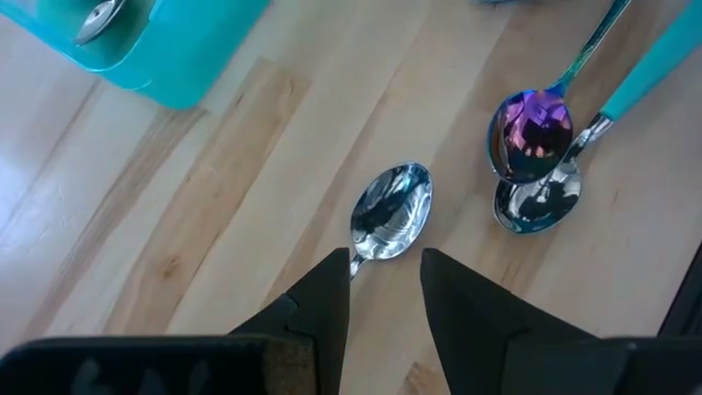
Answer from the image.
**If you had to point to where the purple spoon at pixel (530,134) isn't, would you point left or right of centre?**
left

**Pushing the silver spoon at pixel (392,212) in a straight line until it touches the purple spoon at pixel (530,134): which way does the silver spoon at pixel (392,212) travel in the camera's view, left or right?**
right

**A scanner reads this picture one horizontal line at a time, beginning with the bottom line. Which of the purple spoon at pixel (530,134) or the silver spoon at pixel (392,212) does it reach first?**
the silver spoon

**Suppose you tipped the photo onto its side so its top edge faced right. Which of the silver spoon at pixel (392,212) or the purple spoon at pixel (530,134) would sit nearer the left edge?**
the silver spoon

